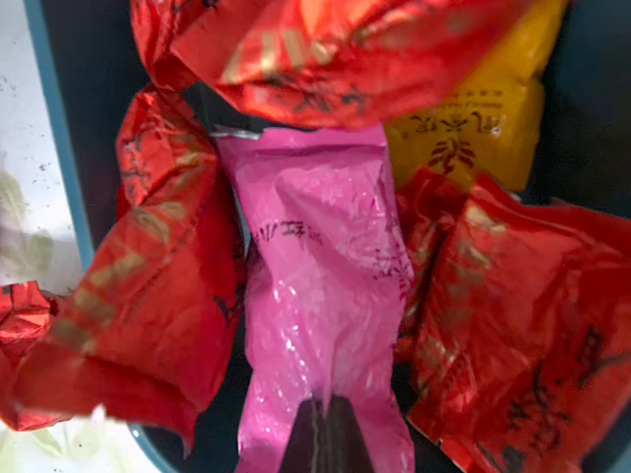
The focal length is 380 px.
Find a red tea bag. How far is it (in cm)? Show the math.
Location: (565, 295)
Edge pixels: (456, 463), (611, 216)
Span in pixels = √((611 - 456)² + (463 - 216)²) = 292 px
Physical span ≈ 7.4 cm
Depth = focal length × physical span / span in pixels = 380 × 7.4 / 292 = 9.6 cm
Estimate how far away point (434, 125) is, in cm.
13.1
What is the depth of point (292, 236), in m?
0.096
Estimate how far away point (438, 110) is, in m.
0.129
